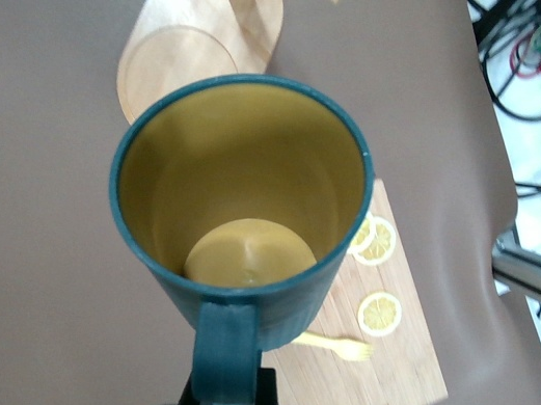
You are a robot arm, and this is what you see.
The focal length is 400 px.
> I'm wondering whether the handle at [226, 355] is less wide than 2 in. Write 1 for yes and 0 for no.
1
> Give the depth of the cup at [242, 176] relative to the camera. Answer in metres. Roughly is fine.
0.17 m
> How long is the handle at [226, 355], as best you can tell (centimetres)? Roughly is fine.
3 cm
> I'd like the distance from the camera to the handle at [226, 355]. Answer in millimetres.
107 mm
